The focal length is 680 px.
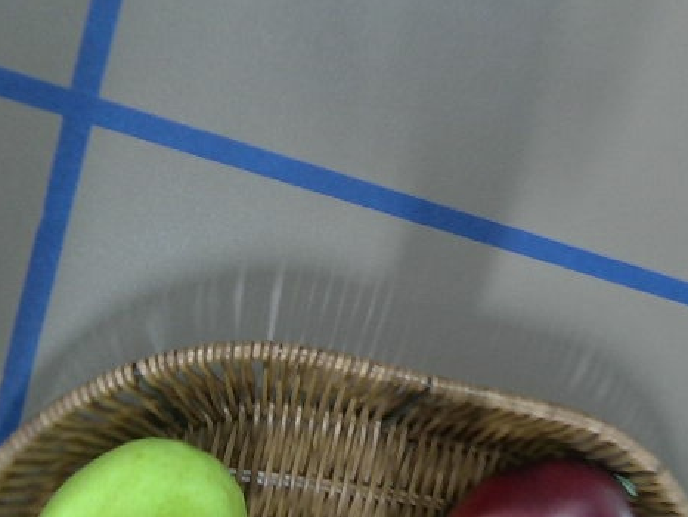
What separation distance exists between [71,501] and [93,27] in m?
0.17

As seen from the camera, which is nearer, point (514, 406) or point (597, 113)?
point (514, 406)

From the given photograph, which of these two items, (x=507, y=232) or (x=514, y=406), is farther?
(x=507, y=232)

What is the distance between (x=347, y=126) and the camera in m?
0.27

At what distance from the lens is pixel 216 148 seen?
0.27 m

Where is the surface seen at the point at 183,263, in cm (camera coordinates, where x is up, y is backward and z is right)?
(-0.2, -27.4, -6.3)

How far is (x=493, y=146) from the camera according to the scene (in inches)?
10.91

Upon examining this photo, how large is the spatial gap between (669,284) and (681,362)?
3.9 centimetres

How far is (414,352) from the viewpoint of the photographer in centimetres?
29.0

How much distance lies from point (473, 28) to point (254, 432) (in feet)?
0.60

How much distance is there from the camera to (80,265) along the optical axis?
0.27 m

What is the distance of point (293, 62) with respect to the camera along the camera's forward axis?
264 mm

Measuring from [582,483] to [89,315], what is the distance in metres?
0.20

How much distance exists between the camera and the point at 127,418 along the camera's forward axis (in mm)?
261

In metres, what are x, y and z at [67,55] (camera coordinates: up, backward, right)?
(0.073, -0.256, -0.100)

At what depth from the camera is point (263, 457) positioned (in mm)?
287

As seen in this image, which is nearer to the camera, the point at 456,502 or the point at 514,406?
the point at 514,406

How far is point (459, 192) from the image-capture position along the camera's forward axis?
11.00 inches

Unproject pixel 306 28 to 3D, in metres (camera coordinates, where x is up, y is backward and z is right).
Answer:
(0.087, -0.262, -0.014)

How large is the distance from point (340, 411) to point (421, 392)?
4.4cm

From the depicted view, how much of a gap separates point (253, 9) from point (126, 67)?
51 millimetres
